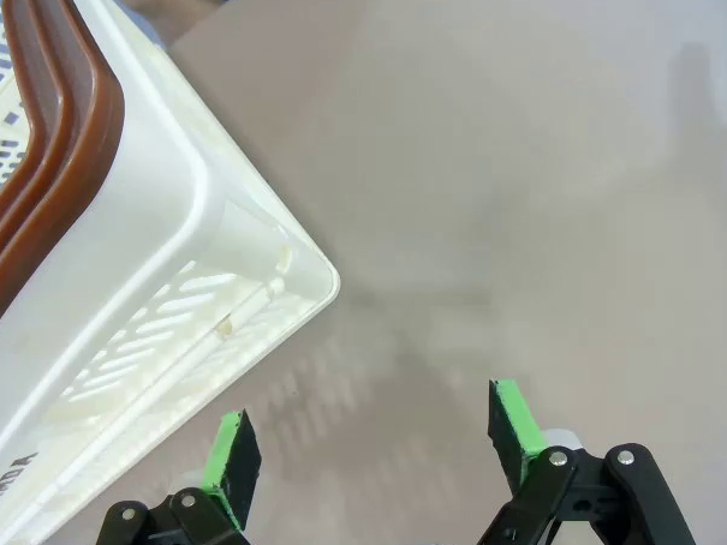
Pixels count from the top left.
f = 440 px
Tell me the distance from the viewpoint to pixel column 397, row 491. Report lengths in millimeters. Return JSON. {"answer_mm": 232}
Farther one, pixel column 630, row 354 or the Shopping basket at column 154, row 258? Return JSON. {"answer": "pixel column 630, row 354"}
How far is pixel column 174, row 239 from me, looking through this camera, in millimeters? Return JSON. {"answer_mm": 87}
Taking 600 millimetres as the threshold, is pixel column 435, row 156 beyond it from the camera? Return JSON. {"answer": false}
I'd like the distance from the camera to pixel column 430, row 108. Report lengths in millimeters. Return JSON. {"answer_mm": 261}
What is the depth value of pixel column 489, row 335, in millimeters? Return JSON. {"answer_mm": 238}
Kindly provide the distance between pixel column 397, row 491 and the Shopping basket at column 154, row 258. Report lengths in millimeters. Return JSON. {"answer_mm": 205}
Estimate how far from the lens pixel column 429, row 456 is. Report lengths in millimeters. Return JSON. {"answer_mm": 233}
